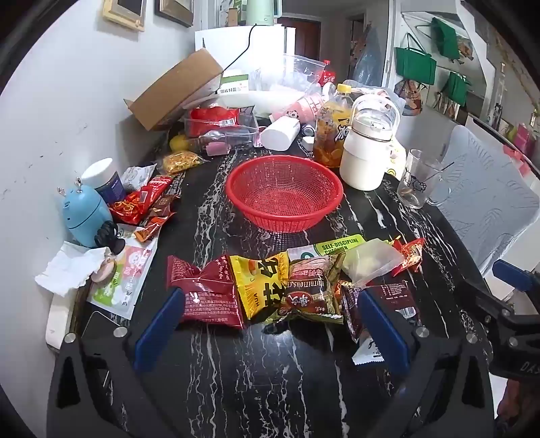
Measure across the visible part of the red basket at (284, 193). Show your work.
Actual size ≈ 16.6 cm
Opposite edges: (226, 183), (339, 203)
Apparent size = √((339 − 226)² + (203 − 183)²) = 115 px
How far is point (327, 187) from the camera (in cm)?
34.0
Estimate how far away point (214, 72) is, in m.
0.369
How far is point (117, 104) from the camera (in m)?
0.351
